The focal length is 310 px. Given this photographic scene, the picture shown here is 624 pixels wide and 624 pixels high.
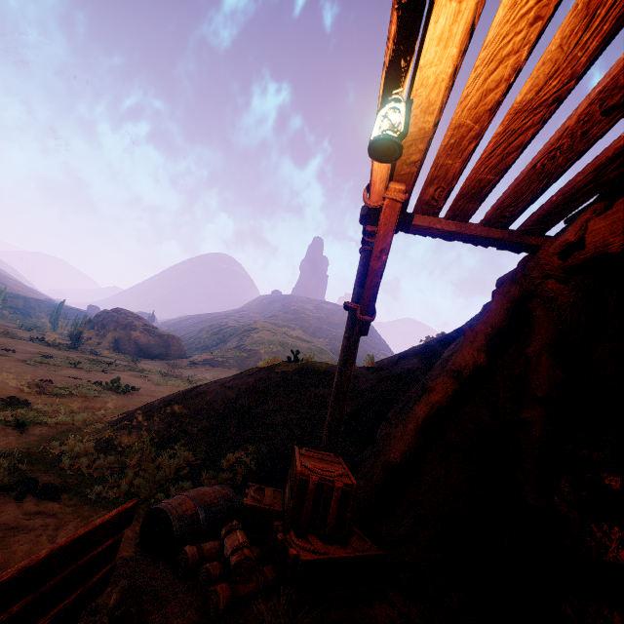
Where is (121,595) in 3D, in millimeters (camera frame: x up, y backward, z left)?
(-1979, -2180, 1332)

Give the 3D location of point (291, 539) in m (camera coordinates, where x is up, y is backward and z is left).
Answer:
(-2.31, -3.17, 0.21)

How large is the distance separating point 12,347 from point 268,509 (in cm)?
2215

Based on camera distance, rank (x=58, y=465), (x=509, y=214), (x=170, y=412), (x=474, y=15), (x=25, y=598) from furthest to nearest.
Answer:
(x=170, y=412), (x=58, y=465), (x=509, y=214), (x=474, y=15), (x=25, y=598)

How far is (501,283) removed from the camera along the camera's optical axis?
15.7 ft

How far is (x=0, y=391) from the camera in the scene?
29.7ft

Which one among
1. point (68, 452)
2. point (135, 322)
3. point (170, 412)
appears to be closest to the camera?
point (68, 452)

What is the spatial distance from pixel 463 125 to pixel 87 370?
1986 centimetres

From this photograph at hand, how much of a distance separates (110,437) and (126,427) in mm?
319

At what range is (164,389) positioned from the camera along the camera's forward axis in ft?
55.0

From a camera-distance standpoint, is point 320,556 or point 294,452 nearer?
point 320,556

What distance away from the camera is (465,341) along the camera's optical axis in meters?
4.40

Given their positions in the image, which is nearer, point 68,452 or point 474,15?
point 474,15

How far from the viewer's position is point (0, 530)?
11.7 ft

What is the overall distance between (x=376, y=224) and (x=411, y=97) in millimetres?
1618

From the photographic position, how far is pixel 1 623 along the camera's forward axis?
1483mm

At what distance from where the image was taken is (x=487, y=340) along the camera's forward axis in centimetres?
431

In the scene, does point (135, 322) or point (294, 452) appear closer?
point (294, 452)

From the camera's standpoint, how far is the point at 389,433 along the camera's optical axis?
15.2 ft

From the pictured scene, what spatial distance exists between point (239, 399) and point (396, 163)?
5686mm

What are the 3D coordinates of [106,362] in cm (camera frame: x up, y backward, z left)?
(-331, -2056, 1353)

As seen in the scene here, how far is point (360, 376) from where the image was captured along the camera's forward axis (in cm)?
734

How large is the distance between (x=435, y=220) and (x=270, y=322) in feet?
207
